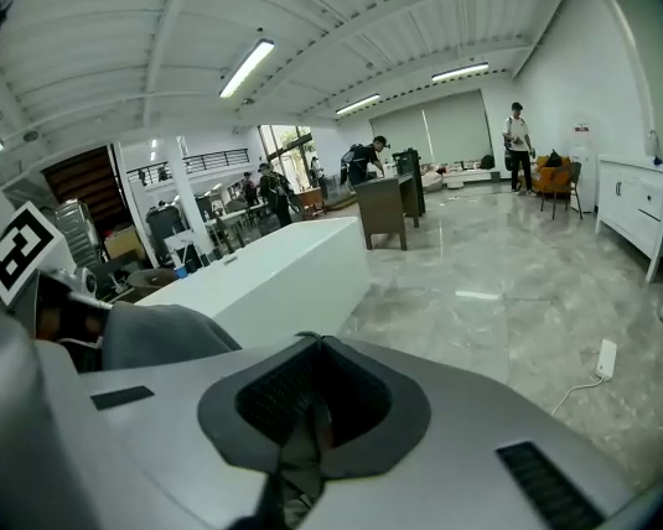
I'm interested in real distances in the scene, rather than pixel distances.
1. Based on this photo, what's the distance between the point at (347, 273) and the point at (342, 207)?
4.44 m
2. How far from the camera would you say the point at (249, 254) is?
1.14 m
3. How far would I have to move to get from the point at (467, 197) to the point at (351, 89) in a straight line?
3.46 m
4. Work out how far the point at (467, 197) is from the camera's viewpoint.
3.22 m
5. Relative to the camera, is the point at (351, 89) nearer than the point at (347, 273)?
no
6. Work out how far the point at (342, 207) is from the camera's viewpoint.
5.29 m
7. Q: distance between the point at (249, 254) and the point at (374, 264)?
1.17 m
